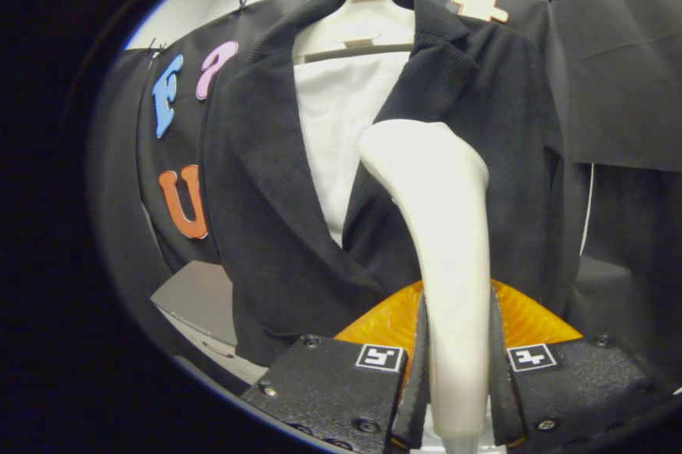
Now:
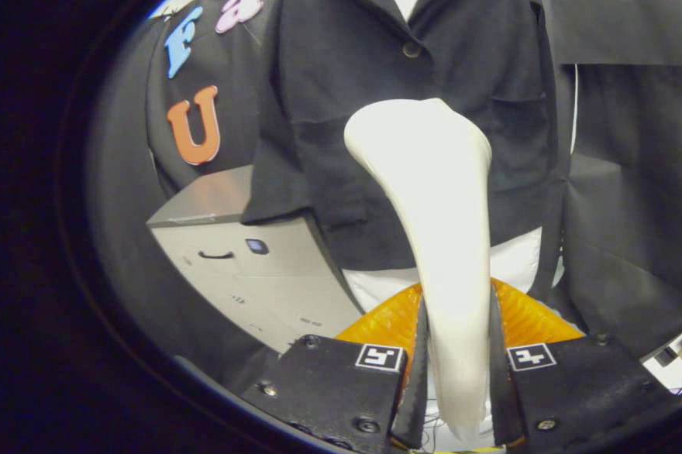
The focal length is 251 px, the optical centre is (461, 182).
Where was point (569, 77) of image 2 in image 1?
[583, 177]
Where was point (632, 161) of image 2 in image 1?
[644, 267]
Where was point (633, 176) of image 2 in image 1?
[643, 282]
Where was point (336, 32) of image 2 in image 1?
[253, 231]
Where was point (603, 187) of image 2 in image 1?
[610, 292]
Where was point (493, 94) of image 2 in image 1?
hidden
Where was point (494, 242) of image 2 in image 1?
hidden
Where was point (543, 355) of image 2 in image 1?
on the gripper
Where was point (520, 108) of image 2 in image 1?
hidden
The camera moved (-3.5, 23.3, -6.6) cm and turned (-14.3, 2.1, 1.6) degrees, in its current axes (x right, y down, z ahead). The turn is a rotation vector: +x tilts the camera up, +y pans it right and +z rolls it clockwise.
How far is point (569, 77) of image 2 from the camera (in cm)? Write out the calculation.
In image 1: (583, 177)
Lens distortion: too large to triangulate
Depth ≈ 84.5 cm
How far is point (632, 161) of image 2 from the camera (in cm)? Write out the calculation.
In image 1: (644, 267)
Lens distortion: too large to triangulate
Depth ≈ 72.2 cm
